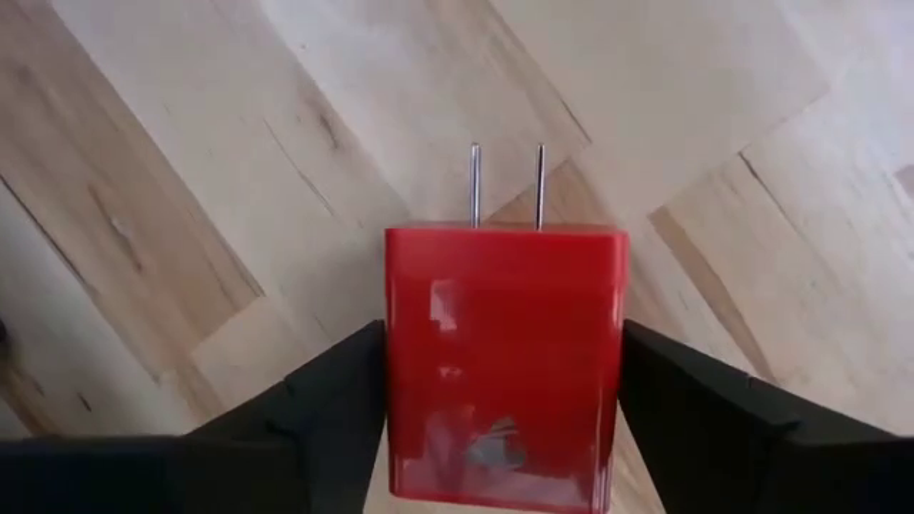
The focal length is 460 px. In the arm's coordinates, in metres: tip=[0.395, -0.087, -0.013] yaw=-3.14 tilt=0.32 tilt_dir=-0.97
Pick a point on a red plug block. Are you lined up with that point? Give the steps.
Red plug block: at (503, 373)
Going straight down, the gripper lands at: (511, 335)
Error right in the picture ≈ 0.001 m
Error up in the picture ≈ 0.001 m
Picture right, in the arm's axes = (cos(yaw), sin(yaw)) = (cos(-3.14), sin(-3.14)) = (-1.000, -0.002)
Picture up, in the arm's axes = (-sin(yaw), cos(yaw)) = (0.002, -1.000)
Move = error right × picture right + error up × picture up = 0.001 × (-1.000, -0.002) + 0.001 × (0.002, -1.000) = (-0.001, -0.001) m
Target = tip + move = (0.395, -0.087) + (-0.001, -0.001) = (0.394, -0.088) m
Distance to move = √((-0.001)² + (-0.001)²) = 0.001 m
Lined up (within 0.02 m)? 0.001 < 0.02, so yes
